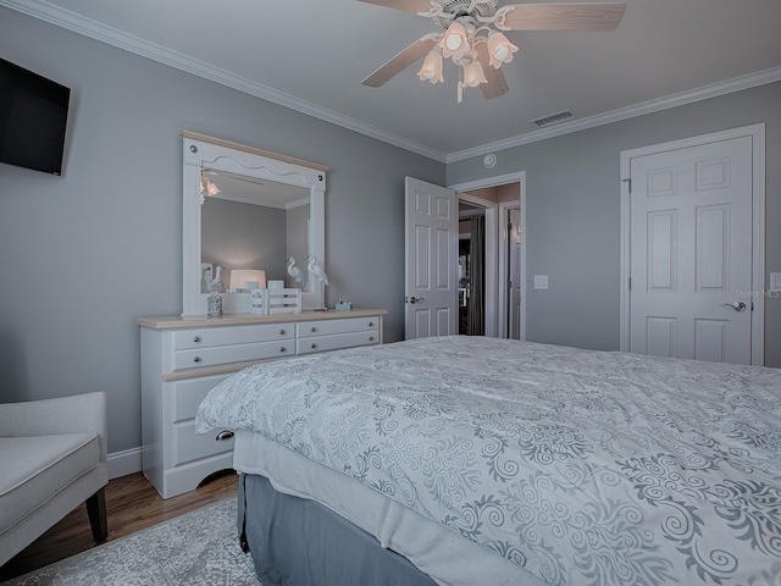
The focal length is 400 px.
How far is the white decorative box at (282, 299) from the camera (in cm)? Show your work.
Edge pixels: (267, 301), (301, 301)
Real span ≈ 24.9 cm
Span in the image = 301 - 267 = 34 px
Distance from the camera = focal length × real span / span in the image = 400 × 24.9 / 34 = 292.9 cm
